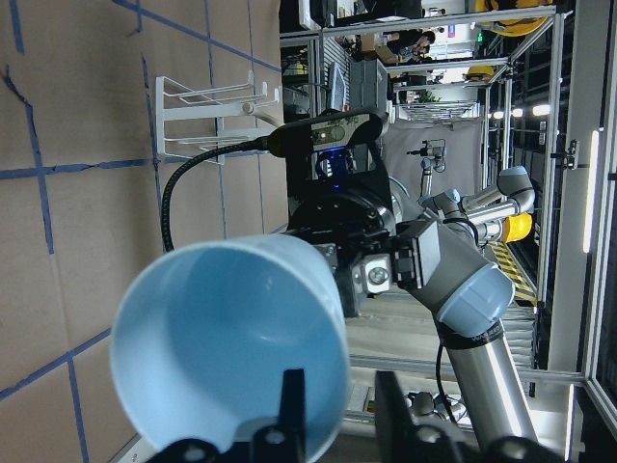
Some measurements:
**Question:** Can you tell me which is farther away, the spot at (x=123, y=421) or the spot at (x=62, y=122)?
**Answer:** the spot at (x=123, y=421)

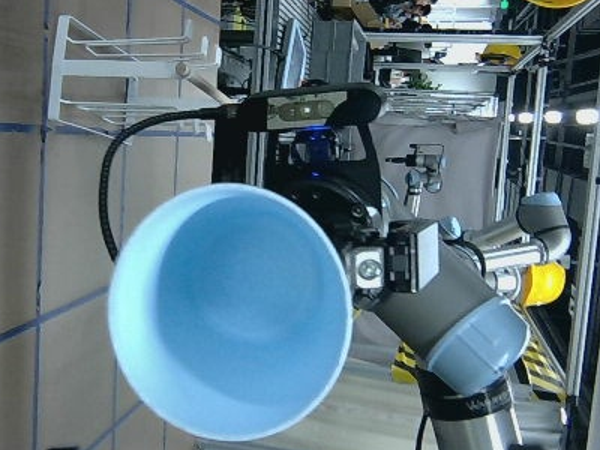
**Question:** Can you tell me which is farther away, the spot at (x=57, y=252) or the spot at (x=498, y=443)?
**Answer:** the spot at (x=57, y=252)

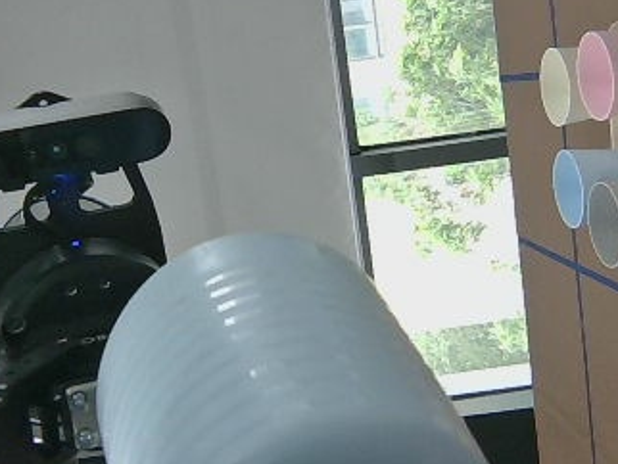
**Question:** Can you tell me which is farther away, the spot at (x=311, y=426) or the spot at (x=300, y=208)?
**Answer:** the spot at (x=300, y=208)

